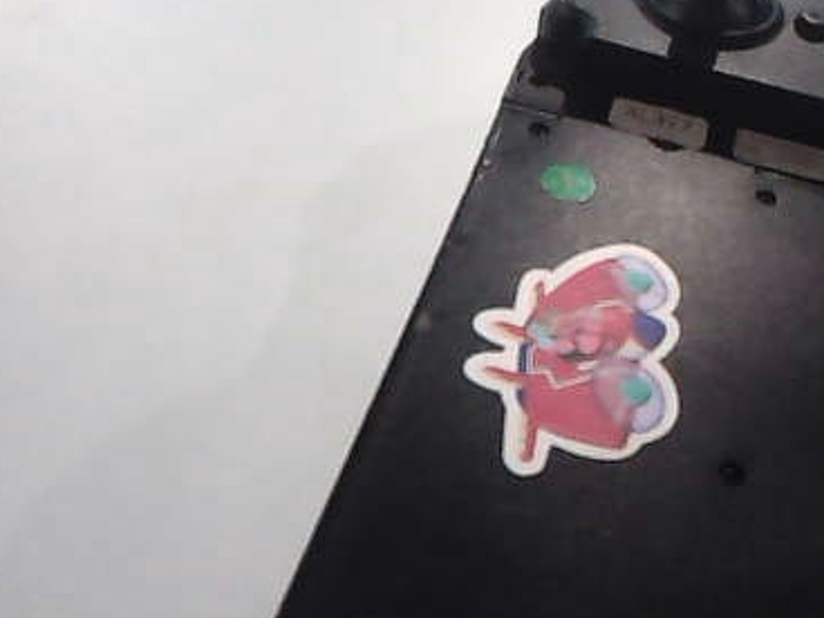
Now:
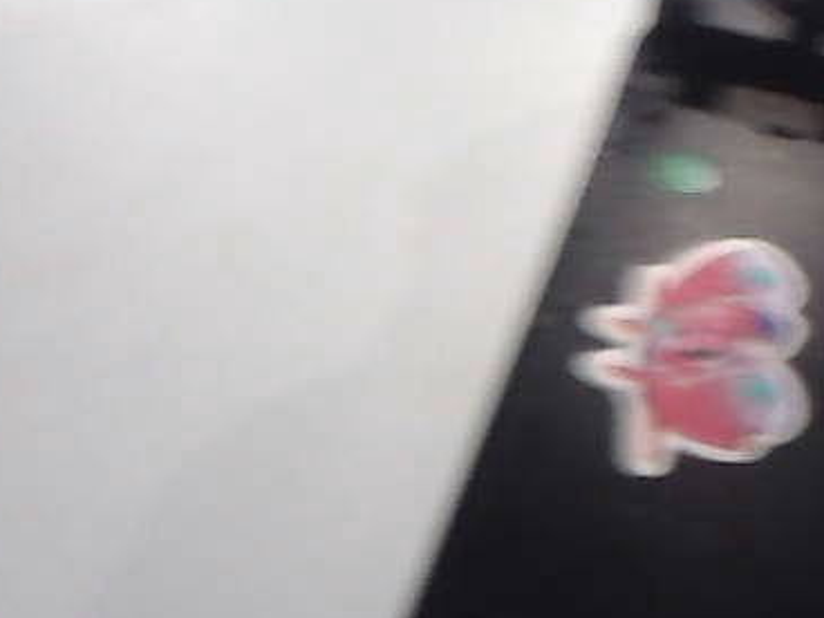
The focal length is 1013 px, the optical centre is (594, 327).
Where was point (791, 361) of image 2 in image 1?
[662, 362]
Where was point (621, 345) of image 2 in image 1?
[498, 348]
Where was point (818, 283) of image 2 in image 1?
[691, 287]
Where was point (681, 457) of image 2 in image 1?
[554, 455]
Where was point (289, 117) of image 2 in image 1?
[173, 128]
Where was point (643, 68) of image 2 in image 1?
[528, 81]
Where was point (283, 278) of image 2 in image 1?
[165, 289]
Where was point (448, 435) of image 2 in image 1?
[334, 441]
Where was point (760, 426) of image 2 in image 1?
[631, 424]
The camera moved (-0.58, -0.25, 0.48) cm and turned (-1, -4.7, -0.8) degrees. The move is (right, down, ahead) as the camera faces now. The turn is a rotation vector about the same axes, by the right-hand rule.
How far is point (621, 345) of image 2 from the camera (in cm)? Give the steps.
Same point in image 1: (498, 348)
Lens distortion: small
Without the rotation = (498, 348) rotated by (1, 4.7, 0.8) degrees = (581, 329)
Shift in x = 581 − 621 = -40 px
Pixels from centre = 581 − 594 = -13 px
Depth = (focal length × move right − pixels from centre × move ahead) ÷ shift = (1013 × (-0.58) − (-13) × 0.48) ÷ (-40) = (-587.54 − (-6.24)) ÷ (-40) = -581.3 ÷ (-40) = 14.5 cm
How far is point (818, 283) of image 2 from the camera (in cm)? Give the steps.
Same point in image 1: (691, 287)
Lens distortion: small
Without the rotation = (691, 287) rotated by (1, 4.7, 0.8) degrees = (777, 271)
Shift in x = 777 − 818 = -41 px
Pixels from centre = 777 − 594 = 183 px
Depth = (focal length × move right − pixels from centre × move ahead) ÷ shift = (1013 × (-0.58) − 183 × 0.48) ÷ (-41) = (-587.54 − 87.84) ÷ (-41) = -675.38 ÷ (-41) = 16.5 cm
